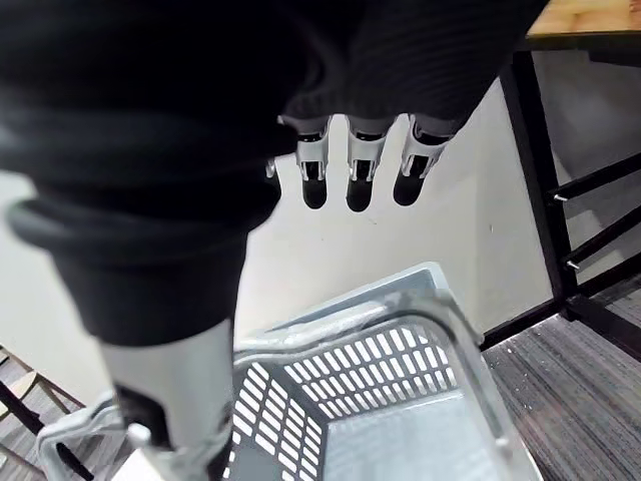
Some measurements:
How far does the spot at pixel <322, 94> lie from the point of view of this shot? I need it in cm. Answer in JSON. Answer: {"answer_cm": 7.0}
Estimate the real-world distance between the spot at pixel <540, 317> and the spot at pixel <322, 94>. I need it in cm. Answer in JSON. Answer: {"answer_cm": 81.4}
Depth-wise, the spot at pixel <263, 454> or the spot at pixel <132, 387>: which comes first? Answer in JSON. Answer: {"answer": "spot at pixel <132, 387>"}
